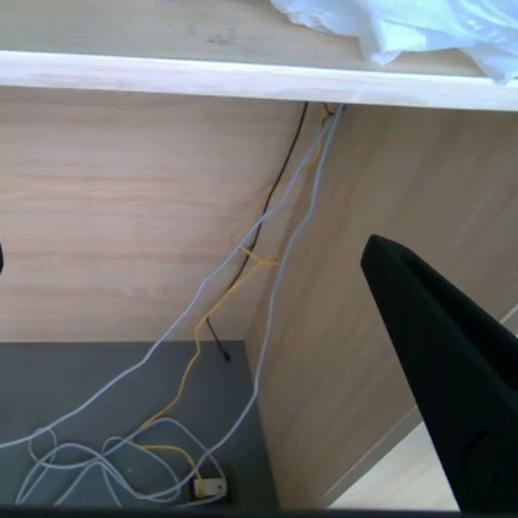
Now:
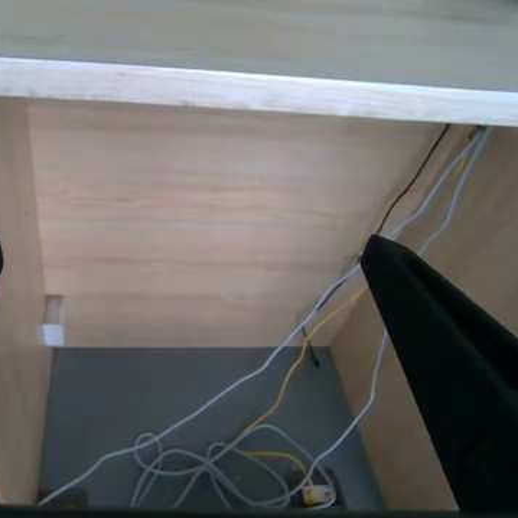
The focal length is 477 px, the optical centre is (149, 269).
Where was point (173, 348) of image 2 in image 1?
[84, 340]
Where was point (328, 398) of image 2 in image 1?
[234, 393]
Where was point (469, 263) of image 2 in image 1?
[331, 253]
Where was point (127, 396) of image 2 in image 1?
[30, 386]
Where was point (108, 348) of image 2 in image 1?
[18, 339]
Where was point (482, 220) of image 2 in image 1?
[339, 209]
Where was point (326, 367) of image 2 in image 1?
[238, 361]
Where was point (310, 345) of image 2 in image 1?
[218, 339]
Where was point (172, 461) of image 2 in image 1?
[65, 454]
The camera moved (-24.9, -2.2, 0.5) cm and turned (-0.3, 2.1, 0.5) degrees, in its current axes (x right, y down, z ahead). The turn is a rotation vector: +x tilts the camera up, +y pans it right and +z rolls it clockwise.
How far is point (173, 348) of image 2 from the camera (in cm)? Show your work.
In image 1: (84, 340)
Lens distortion: small
With the camera's turn undone = (84, 340) rotated by (0.3, -2.1, -0.5) degrees = (67, 338)
Shift in x = 67 − 173 = -106 px
Pixels from centre = 67 − 149 = -82 px
Depth = (focal length × move right − pixels from centre × move ahead) / shift = (477 × (-24.9) − (-82) × 0.5) / (-106) = (-11877.3 − (-41)) / (-106) = -11836.3 / (-106) = 111.7 cm
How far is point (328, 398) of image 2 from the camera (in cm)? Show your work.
In image 1: (234, 393)
Lens distortion: small
With the camera's turn undone = (234, 393) rotated by (0.3, -2.1, -0.5) degrees = (217, 389)
Shift in x = 217 − 328 = -111 px
Pixels from centre = 217 − 149 = 68 px
Depth = (focal length × move right − pixels from centre × move ahead) / shift = (477 × (-24.9) − 68 × 0.5) / (-111) = (-11877.3 − 34) / (-111) = -11911.3 / (-111) = 107.3 cm
